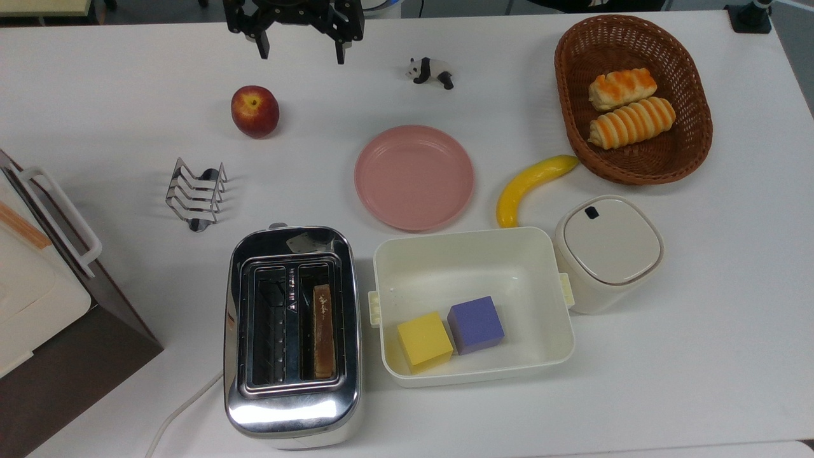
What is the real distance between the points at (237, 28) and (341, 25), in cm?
11.7
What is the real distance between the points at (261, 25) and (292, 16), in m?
0.037
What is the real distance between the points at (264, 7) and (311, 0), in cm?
5.5
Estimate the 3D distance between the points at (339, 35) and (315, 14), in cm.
3.8
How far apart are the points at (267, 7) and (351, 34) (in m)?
0.095
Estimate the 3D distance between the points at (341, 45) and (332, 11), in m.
0.040
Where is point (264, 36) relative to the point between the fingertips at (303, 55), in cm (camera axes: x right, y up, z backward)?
-4.3, 1.7, 1.6
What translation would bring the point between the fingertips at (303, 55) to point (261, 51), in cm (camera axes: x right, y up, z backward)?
-4.7, -0.1, 1.8
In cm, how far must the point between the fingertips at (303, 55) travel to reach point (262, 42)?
5.1
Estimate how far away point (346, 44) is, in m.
0.666
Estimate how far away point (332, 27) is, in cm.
63.3
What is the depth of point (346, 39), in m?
0.653
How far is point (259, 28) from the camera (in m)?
0.639
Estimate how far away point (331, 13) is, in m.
0.636
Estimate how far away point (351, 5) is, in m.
0.598
